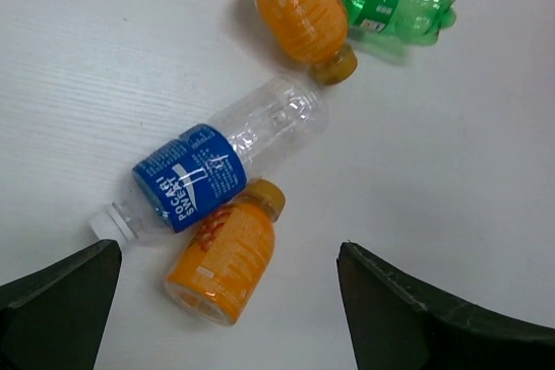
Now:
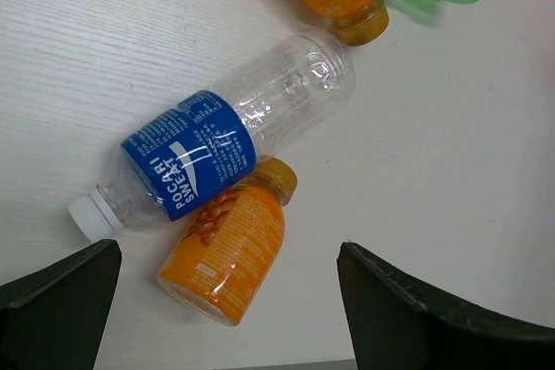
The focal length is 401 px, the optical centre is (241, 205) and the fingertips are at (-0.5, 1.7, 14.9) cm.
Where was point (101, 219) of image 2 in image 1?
[116, 230]
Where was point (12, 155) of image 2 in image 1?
[44, 181]
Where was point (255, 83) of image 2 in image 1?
[243, 117]
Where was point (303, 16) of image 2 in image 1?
[285, 63]
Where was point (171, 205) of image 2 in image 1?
[174, 217]
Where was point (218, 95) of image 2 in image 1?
[212, 126]
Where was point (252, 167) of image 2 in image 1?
[243, 186]
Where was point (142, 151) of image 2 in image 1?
[150, 173]
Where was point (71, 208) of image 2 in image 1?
[92, 222]
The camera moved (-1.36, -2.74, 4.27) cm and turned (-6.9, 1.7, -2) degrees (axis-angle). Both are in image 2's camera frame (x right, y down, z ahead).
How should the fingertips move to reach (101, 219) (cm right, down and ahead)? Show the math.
Same point in image 1: (116, 230)
Lens distortion: small
With the camera's turn undone = (116, 230) rotated by (6.9, -1.7, 2) degrees = (103, 177)
Parallax in y = 177 - 219 = -42 px
Pixels from centre = 177 - 205 = -28 px
Depth = (focal length * move down - pixels from centre * move ahead) / parallax = (401 * (-2.74) - (-28) * 4.27) / (-42) = (-1098.74 - (-119.56)) / (-42) = -979.18 / (-42) = 23.3 cm
Right of the camera = (x - centre x) * depth / focal length = (101 - 241) * 23.3 / 401 = -8.1 cm
Down from the camera = (y - centre y) * depth / focal length = (219 - 205) * 23.3 / 401 = 0.8 cm
Offset = (right, down, depth) - fingertips = (-8.1, 0.8, 23.3) - (-0.5, 1.7, 14.9) = (-7.6, -0.9, 8.4) cm
Is that point where the fingertips would close? no
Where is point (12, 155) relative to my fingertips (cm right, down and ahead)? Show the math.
Same point in image 1: (44, 181)
Lens distortion: small
With the camera's turn undone = (44, 181) rotated by (6.9, -1.7, 2) degrees = (28, 124)
Parallax in y = 124 - 155 = -31 px
Pixels from centre = 124 - 205 = -81 px
Depth = (focal length * move down - pixels from centre * move ahead) / parallax = (401 * (-2.74) - (-81) * 4.27) / (-31) = (-1098.74 - (-345.87)) / (-31) = -752.87 / (-31) = 24.3 cm
Right of the camera = (x - centre x) * depth / focal length = (12 - 241) * 24.3 / 401 = -13.9 cm
Down from the camera = (y - centre y) * depth / focal length = (155 - 205) * 24.3 / 401 = -3.0 cm
Offset = (right, down, depth) - fingertips = (-13.9, -3.0, 24.3) - (-0.5, 1.7, 14.9) = (-13.4, -4.7, 9.4) cm
Is that point where the fingertips would close? no
